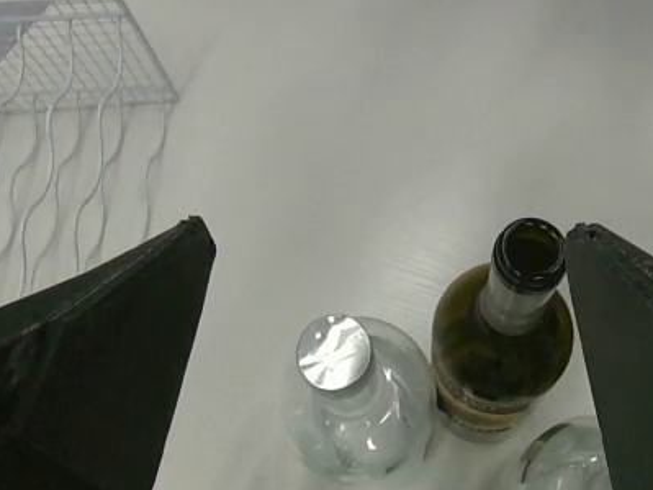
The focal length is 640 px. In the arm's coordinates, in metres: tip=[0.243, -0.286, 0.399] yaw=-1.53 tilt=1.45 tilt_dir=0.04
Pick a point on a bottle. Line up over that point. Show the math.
Bottle: at (359, 389)
Going straight down, the gripper lands at: (419, 435)
Offset right in the picture ~ -0.024 m
Offset up in the picture ~ 0.004 m
Picture right, in the arm's axes = (cos(yaw), sin(yaw)) = (cos(-1.53), sin(-1.53)) = (0.041, -0.999)
Picture up, in the arm's axes = (-sin(yaw), cos(yaw)) = (0.999, 0.041)
Move = offset right * picture right + offset up * picture up = -0.024 * (0.041, -0.999) + 0.004 * (0.999, 0.041) = (0.003, 0.024) m
Target = tip + move = (0.243, -0.286) + (0.003, 0.024) = (0.246, -0.262) m
Length of the move = sqrt(0.003**2 + 0.024**2) = 0.024 m
Lined up before moving (within 0.02 m)? 0.024 >= 0.02, so no
